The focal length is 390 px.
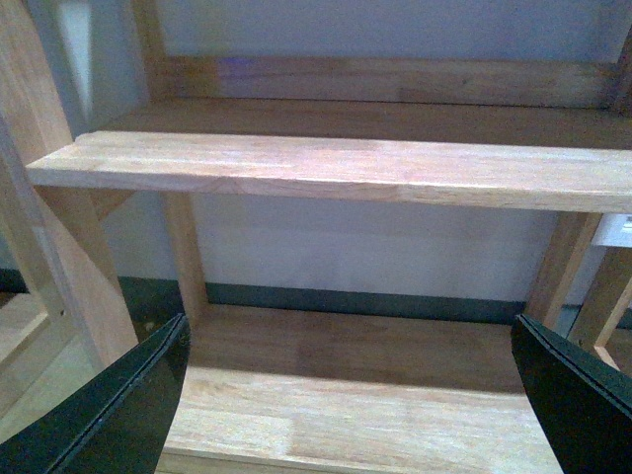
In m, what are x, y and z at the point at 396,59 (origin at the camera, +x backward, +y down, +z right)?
(-0.483, -0.225, 0.099)

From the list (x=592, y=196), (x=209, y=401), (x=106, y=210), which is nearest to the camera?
(x=592, y=196)

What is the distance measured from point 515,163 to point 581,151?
8.0 centimetres

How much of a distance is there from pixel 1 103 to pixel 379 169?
286 mm

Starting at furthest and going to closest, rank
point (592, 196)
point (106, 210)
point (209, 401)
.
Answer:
1. point (209, 401)
2. point (106, 210)
3. point (592, 196)

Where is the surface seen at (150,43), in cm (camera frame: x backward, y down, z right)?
(-50.1, -25.5, -21.3)

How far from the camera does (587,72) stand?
1.540 ft

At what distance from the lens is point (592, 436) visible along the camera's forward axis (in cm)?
7.3

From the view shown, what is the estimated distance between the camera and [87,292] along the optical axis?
0.399 meters

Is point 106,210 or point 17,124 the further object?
point 106,210

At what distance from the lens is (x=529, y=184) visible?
11.29 inches

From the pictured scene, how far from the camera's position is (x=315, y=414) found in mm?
565

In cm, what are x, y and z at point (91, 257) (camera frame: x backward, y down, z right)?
(-40.0, 1.6, -23.0)

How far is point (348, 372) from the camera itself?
2.062 ft

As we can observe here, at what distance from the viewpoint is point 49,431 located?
0.063 m

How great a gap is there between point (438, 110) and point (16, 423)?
0.811m

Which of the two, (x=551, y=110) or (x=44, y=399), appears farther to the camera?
(x=44, y=399)

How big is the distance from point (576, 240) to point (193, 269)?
0.610m

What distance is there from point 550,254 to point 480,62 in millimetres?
320

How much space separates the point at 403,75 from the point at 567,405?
480 millimetres

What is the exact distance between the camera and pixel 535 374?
0.290ft

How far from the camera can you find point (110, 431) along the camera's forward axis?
0.067 meters
